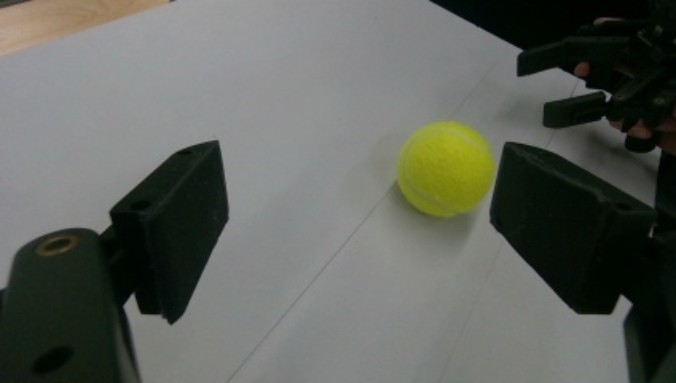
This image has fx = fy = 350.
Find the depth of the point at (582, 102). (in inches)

about 10.5 in

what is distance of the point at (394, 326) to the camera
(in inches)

about 8.2 in

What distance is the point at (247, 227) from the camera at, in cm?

about 22.5 cm

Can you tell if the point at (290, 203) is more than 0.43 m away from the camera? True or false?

false

